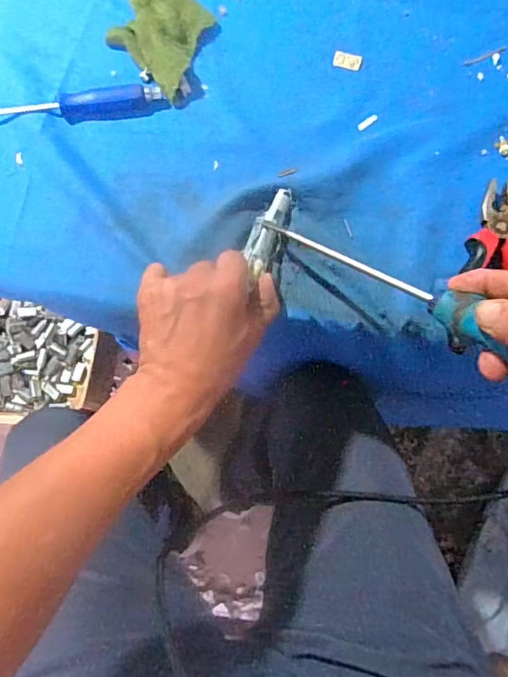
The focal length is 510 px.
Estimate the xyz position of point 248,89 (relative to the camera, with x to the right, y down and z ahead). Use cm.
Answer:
(-0.5, -23.4, 46.1)

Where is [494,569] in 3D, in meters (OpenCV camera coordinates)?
(0.369, 0.351, 0.862)

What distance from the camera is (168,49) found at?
0.440m

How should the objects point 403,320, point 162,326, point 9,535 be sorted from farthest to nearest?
point 403,320 → point 162,326 → point 9,535

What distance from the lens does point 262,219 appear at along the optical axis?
0.403 m

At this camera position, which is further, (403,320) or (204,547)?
(204,547)

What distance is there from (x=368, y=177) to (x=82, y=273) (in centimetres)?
25.9

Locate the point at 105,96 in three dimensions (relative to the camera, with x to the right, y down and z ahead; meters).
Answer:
(-0.132, -0.215, 0.429)

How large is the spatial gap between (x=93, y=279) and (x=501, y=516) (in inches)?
30.12

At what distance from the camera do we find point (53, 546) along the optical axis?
26.9 centimetres

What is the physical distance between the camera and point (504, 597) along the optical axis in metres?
0.858

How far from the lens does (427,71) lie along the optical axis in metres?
0.484

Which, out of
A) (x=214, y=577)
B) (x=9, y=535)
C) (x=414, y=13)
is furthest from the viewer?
(x=214, y=577)

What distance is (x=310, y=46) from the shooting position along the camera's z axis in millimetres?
484

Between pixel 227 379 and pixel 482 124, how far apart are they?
34.2cm

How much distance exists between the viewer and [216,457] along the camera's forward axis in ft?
3.191

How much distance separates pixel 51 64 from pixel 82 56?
0.031 meters

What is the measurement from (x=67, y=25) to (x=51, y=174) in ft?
0.561

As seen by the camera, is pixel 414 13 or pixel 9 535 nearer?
pixel 9 535

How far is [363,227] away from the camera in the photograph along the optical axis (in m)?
0.429

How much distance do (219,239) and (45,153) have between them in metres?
0.173

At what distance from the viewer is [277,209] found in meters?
0.408

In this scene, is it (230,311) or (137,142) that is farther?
(137,142)
